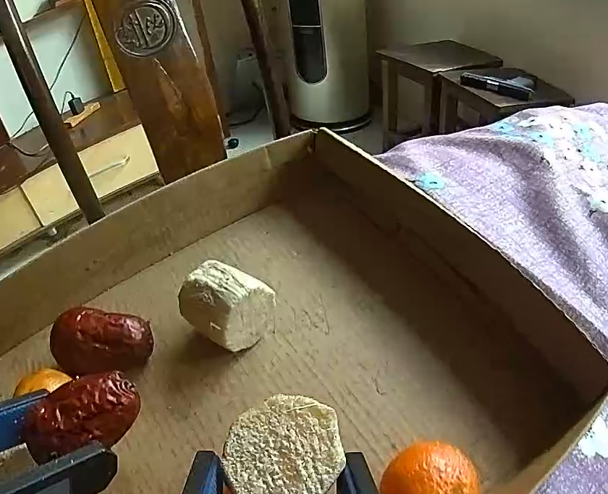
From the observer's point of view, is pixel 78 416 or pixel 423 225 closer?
pixel 78 416

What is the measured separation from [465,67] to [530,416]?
4.433 ft

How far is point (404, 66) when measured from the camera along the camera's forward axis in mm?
1323

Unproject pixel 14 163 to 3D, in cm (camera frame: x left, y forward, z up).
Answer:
(108.4, 143.1, 38.5)

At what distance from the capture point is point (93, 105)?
161.6 centimetres

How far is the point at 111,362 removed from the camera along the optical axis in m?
0.17

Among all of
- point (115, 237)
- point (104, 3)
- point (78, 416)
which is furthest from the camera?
point (104, 3)

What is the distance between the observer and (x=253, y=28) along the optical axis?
68.5cm

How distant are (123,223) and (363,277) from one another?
0.411ft

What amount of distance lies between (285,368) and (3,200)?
1.57 m

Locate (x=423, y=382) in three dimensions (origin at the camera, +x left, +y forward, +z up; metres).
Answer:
(-0.051, 0.177, -0.056)

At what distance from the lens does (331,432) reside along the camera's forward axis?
105 mm

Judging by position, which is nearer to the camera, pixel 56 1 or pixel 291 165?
pixel 291 165

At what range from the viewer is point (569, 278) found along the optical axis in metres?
0.23

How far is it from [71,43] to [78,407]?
192.5 centimetres

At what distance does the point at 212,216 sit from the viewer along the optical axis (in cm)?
24.5

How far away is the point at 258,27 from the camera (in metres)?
0.68

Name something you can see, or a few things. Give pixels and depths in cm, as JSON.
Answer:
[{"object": "pale beige chunk", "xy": [284, 454], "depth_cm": 10.1}]
